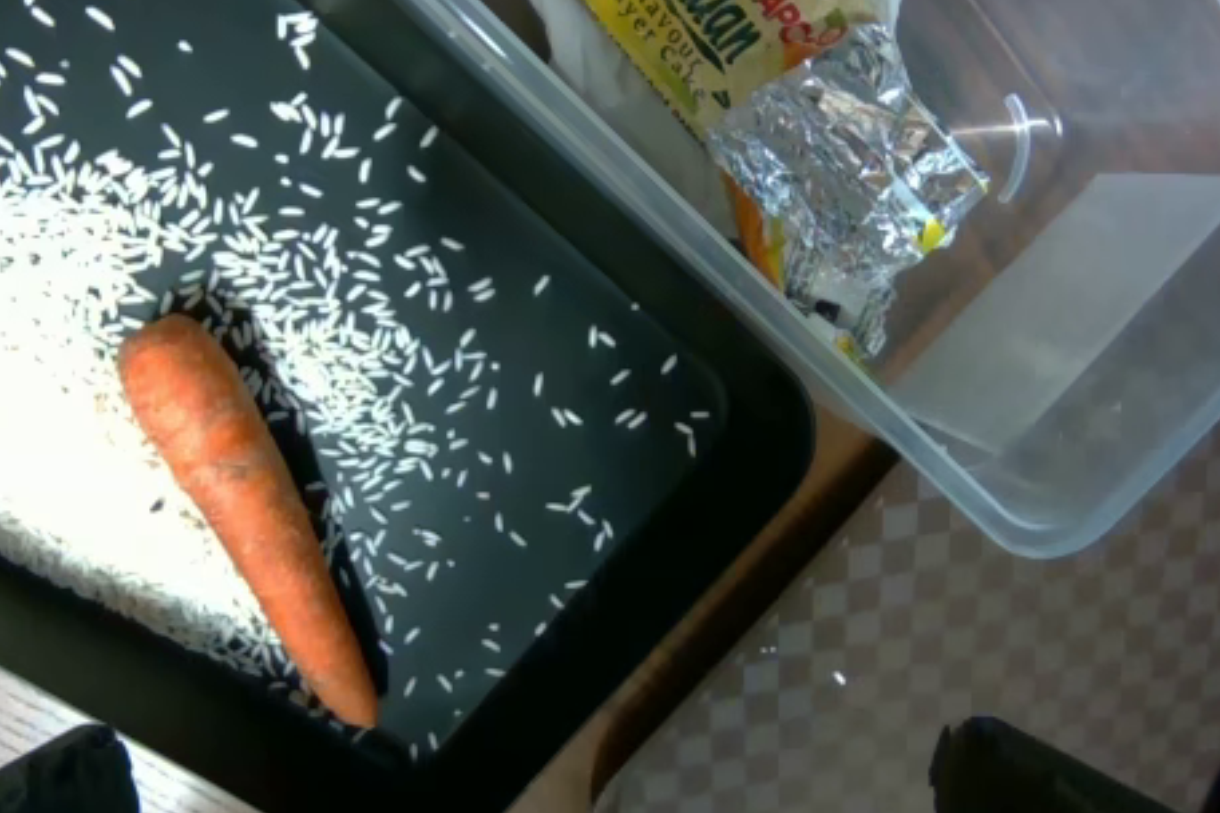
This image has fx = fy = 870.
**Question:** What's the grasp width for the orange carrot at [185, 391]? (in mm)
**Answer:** 24 mm.

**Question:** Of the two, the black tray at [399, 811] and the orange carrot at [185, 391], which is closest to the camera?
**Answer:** The orange carrot.

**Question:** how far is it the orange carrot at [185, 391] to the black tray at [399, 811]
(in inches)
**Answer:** 6.0 in.

